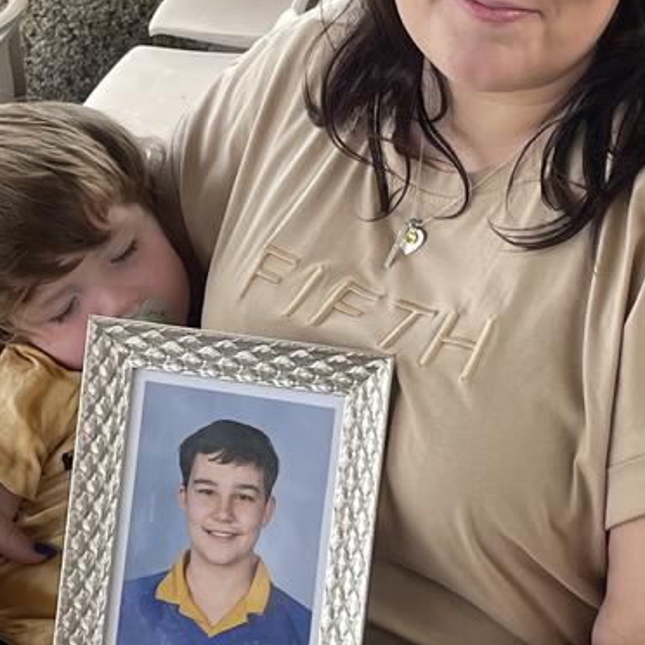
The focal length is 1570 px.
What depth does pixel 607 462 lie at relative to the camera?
126 cm

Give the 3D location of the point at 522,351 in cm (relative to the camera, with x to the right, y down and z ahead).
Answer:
(17, 2, 130)

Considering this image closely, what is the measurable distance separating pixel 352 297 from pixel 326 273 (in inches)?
1.7

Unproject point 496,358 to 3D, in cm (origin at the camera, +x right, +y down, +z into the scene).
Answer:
(14, 3, 131)

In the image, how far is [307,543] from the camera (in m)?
1.40

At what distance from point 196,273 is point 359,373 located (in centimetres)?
43

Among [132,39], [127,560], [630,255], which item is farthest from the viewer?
[132,39]

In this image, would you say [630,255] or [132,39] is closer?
[630,255]

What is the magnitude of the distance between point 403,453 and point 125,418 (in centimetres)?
28

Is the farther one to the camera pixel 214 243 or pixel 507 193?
pixel 214 243

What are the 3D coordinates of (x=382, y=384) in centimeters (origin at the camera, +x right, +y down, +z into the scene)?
(5, 5, 135)

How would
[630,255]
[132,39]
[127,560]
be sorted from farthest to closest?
[132,39] → [127,560] → [630,255]

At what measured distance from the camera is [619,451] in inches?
48.7

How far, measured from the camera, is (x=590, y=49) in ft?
4.40

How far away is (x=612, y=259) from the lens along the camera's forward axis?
4.17 ft

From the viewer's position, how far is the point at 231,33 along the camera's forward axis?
344 centimetres

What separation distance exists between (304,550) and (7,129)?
1.89ft

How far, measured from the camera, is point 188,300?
170 centimetres

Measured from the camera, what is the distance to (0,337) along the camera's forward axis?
1.73 metres

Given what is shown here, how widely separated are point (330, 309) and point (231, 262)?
0.50 feet

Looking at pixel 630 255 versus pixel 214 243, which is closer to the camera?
pixel 630 255

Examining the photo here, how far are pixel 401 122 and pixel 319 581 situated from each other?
1.45 ft

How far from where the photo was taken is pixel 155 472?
1.46m
